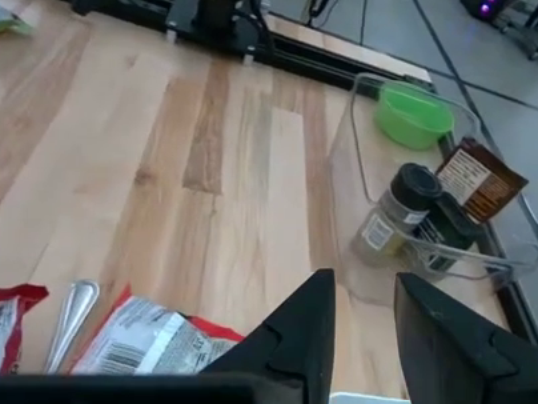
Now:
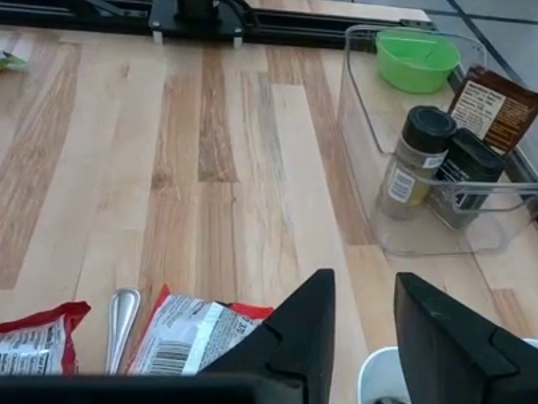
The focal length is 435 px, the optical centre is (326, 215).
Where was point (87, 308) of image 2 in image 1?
[45, 294]
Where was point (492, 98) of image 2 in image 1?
[478, 169]
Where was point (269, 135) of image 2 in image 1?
[261, 156]
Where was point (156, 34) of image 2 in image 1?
[170, 32]
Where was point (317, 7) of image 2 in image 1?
[330, 44]
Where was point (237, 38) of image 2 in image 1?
[249, 55]
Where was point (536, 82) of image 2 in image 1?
[515, 162]
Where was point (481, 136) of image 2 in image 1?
[461, 203]
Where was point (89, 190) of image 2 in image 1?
[70, 171]
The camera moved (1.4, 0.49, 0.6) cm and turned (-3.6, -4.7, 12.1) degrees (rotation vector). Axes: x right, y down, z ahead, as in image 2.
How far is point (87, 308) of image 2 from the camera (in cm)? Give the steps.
Same point in image 1: (45, 294)
Lens distortion: small
Corrected for the turn = (45, 294) rotated by (3.6, 4.7, -12.1) degrees = (114, 313)
Shift in x = 114 - 87 = 27 px
Pixels from centre = 114 - 326 = -212 px
Depth = (focal length × move right - pixels from centre × move ahead) / shift = (435 × 1.4 - (-212) × 0.6) / 27 = (609 - (-127.2)) / 27 = 736.2 / 27 = 27.3 cm
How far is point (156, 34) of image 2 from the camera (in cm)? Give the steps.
Same point in image 1: (170, 32)
Lens distortion: small
Corrected for the turn = (170, 32) rotated by (3.6, 4.7, -12.1) degrees = (168, 38)
Shift in x = 168 - 156 = 12 px
Pixels from centre = 168 - 326 = -158 px
Depth = (focal length × move right - pixels from centre × move ahead) / shift = (435 × 1.4 - (-158) × 0.6) / 12 = (609 - (-94.8)) / 12 = 703.8 / 12 = 58.6 cm
